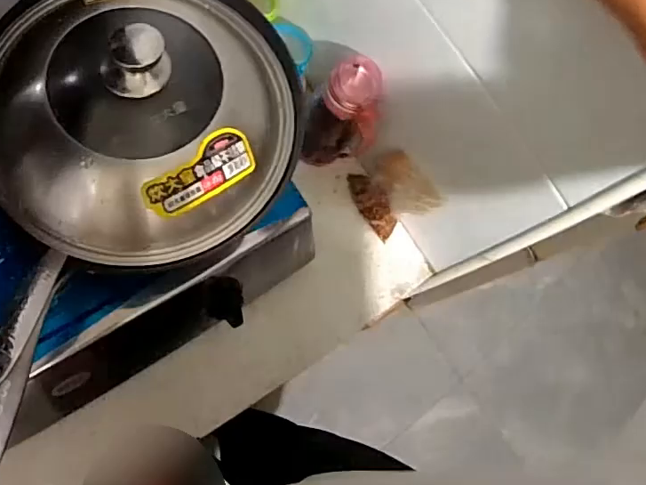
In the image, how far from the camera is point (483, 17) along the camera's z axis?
0.50 m

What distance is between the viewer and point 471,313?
1632 millimetres

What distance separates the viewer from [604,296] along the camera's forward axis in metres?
1.76

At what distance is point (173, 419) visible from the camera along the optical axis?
2.110 ft

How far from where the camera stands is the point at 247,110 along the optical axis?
0.51 m
